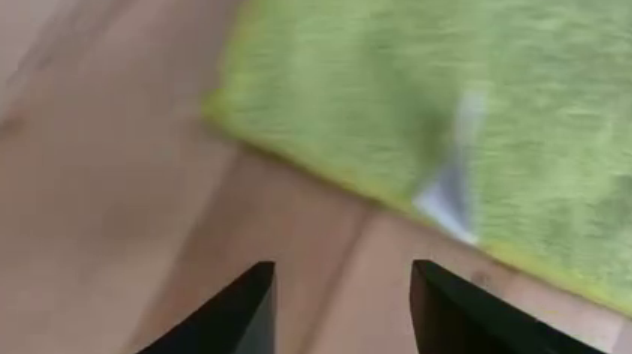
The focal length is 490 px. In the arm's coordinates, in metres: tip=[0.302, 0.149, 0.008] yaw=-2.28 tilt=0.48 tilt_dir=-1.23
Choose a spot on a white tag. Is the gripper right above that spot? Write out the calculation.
White tag: at (452, 189)
Spot straight below the gripper: (322, 274)
Gap right in the image ≈ 0.038 m
Gap up in the image ≈ 0.023 m
Image right, in the arm's axes = (cos(yaw), sin(yaw)) = (cos(-2.28), sin(-2.28)) = (-0.651, -0.759)
Image up, in the arm's axes = (-sin(yaw), cos(yaw)) = (0.759, -0.651)
Move = gap right * image right + gap up * image up = 0.038 * (-0.651, -0.759) + 0.023 * (0.759, -0.651) = (-0.007, -0.044) m
New position = tip + move = (0.302, 0.149) + (-0.007, -0.044) = (0.295, 0.105) m
Length of the move = sqrt((-0.007)^2 + (-0.044)^2) = 0.045 m
Lined up (within 0.02 m)? 0.045 >= 0.02, so no
